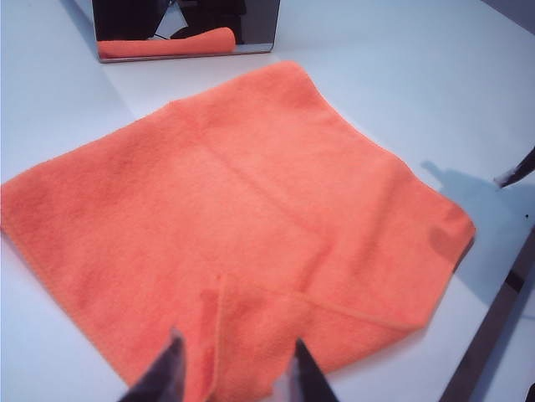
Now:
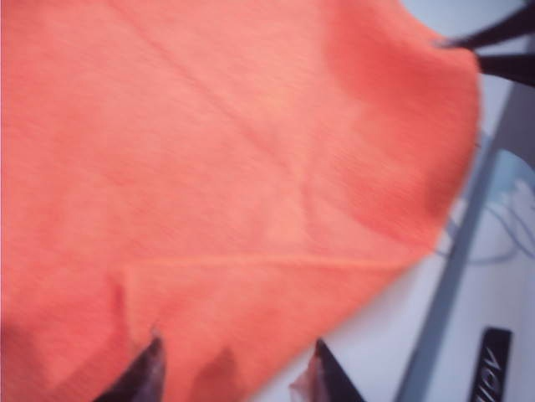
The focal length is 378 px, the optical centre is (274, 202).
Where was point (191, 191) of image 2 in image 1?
[254, 263]
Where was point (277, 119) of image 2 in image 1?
[319, 209]
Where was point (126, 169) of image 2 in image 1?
[213, 251]
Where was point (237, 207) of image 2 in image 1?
[288, 274]
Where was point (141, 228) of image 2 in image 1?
[221, 288]
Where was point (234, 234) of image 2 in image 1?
[285, 293]
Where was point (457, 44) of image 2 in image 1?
moved
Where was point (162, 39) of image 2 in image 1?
[237, 165]
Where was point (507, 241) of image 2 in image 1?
out of view
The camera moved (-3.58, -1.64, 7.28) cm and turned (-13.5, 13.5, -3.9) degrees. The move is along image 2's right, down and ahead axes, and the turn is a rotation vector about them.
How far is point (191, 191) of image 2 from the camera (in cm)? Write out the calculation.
In image 1: (254, 263)
Lens distortion: small
With the camera's turn undone = (254, 263) rotated by (13.5, -13.5, 3.9) degrees = (161, 169)
Parallax in x = 161 - 191 = -30 px
Pixels from centre = 161 - 274 = -113 px
Depth = (focal length * move right - pixels from centre * move ahead) / parallax = (378 * (-3.58) - (-113) * 7.28) / (-30) = (-1353.24 - (-822.64)) / (-30) = -530.6 / (-30) = 17.7 cm
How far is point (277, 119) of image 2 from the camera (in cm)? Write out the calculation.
In image 1: (319, 209)
Lens distortion: small
With the camera's turn undone = (319, 209) rotated by (13.5, -13.5, 3.9) degrees = (232, 118)
Parallax in x = 232 - 277 = -45 px
Pixels from centre = 232 - 274 = -42 px
Depth = (focal length * move right - pixels from centre * move ahead) / parallax = (378 * (-3.58) - (-42) * 7.28) / (-45) = (-1353.24 - (-305.76)) / (-45) = -1047.48 / (-45) = 23.3 cm
